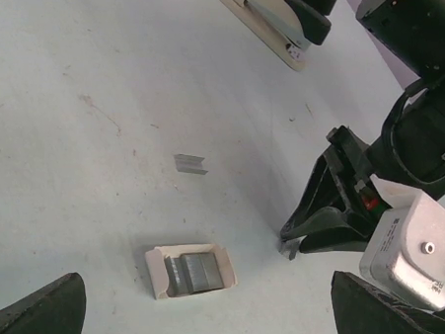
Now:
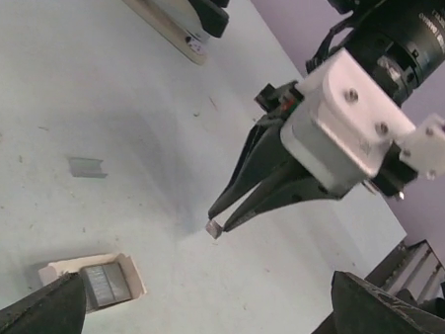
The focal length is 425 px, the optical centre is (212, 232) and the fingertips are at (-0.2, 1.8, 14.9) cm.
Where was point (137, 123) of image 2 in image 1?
[236, 125]
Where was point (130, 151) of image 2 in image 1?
[229, 151]
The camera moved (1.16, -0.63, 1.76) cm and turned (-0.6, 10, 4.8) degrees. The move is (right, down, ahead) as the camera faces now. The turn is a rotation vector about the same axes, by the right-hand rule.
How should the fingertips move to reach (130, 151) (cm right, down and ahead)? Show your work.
In image 1: (229, 151)
Lens distortion: small
With the camera's turn undone = (229, 151) rotated by (0.6, -10, -4.8) degrees = (147, 148)
Parallax in x = 147 - 130 = 17 px
Pixels from centre = 147 - 212 = -65 px
Depth = (focal length * move right - pixels from centre * move ahead) / parallax = (425 * 1.16 - (-65) * 1.76) / 17 = (493 - (-114.4)) / 17 = 607.4 / 17 = 35.7 cm
Right of the camera = (x - centre x) * depth / focal length = (130 - 212) * 35.7 / 425 = -6.9 cm
Down from the camera = (y - centre y) * depth / focal length = (151 - 232) * 35.7 / 425 = -6.8 cm
Offset = (right, down, depth) - fingertips = (-6.9, -6.8, 35.7) - (-0.2, 1.8, 14.9) = (-6.7, -8.6, 20.8) cm
Would the fingertips close on that exact spot? no
